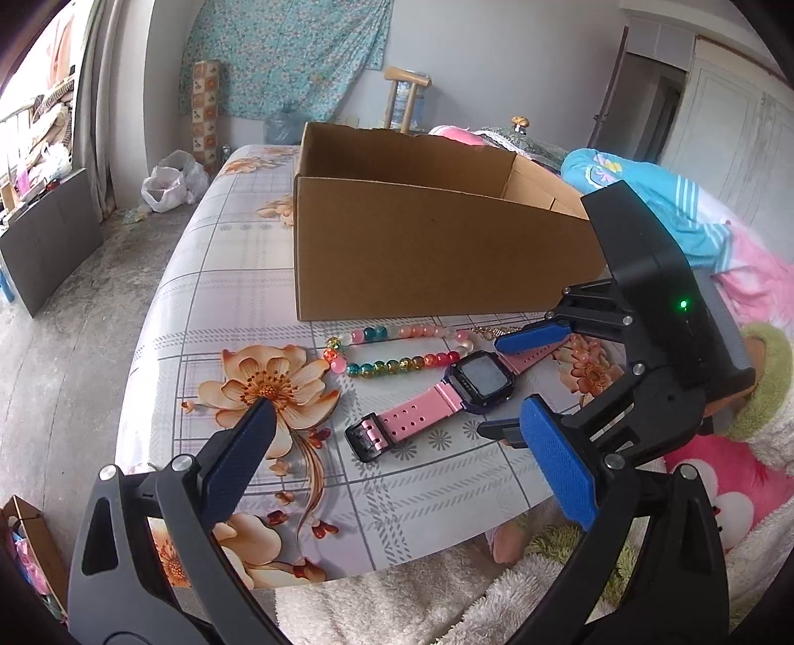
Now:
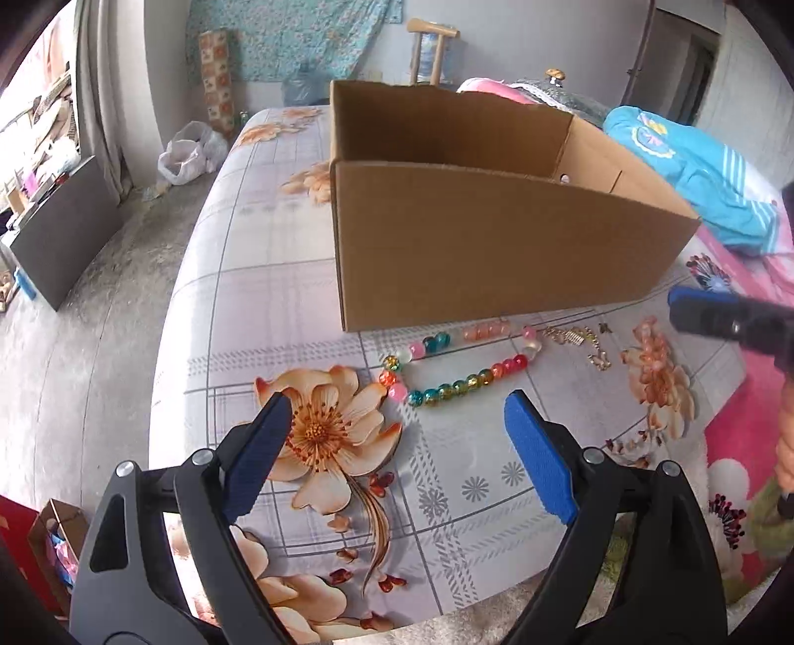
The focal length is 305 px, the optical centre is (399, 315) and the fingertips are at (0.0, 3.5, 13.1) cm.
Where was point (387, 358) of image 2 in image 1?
[330, 339]
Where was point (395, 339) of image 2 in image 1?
[340, 328]
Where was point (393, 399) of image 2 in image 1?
[333, 372]
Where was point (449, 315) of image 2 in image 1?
[388, 312]
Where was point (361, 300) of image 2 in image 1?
[313, 293]
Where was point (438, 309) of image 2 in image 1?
[379, 305]
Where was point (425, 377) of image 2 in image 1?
[362, 358]
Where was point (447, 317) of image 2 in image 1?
[387, 314]
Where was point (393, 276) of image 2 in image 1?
[339, 273]
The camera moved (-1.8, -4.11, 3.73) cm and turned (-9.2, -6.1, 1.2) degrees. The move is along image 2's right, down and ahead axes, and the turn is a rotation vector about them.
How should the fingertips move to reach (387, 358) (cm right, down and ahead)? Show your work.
Match in image 1: (330, 339)
Lens distortion: small
With the camera's turn undone = (330, 339) rotated by (9.2, 6.1, -1.2) degrees = (364, 291)
Shift in y = 291 - 358 = -67 px
Pixels from centre = 291 - 315 = -24 px
Depth = (focal length * move down - pixels from centre * move ahead) / shift = (305 * (-4.11) - (-24) * 3.73) / (-67) = (-1253.55 - (-89.52)) / (-67) = -1164.03 / (-67) = 17.4 cm
Right of the camera = (x - centre x) * depth / focal length = (387 - 399) * 17.4 / 305 = -0.7 cm
Down from the camera = (y - centre y) * depth / focal length = (358 - 315) * 17.4 / 305 = 2.5 cm
Offset = (right, down, depth) - fingertips = (-0.7, 2.5, 17.4) - (0.0, 3.5, 13.1) = (-0.7, -1.0, 4.3) cm
Would the fingertips close on that exact spot? no
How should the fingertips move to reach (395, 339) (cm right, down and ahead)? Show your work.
Match in image 1: (340, 328)
Lens distortion: small
With the camera's turn undone = (340, 328) rotated by (9.2, 6.1, -1.2) degrees = (373, 280)
Shift in y = 280 - 339 = -59 px
Pixels from centre = 280 - 315 = -35 px
Depth = (focal length * move down - pixels from centre * move ahead) / shift = (305 * (-4.11) - (-35) * 3.73) / (-59) = (-1253.55 - (-130.55)) / (-59) = -1123 / (-59) = 19.0 cm
Right of the camera = (x - centre x) * depth / focal length = (395 - 399) * 19.0 / 305 = -0.2 cm
Down from the camera = (y - centre y) * depth / focal length = (339 - 315) * 19.0 / 305 = 1.5 cm
Offset = (right, down, depth) - fingertips = (-0.2, 1.5, 19.0) - (0.0, 3.5, 13.1) = (-0.2, -2.0, 5.9) cm
Would the fingertips close on that exact spot? no
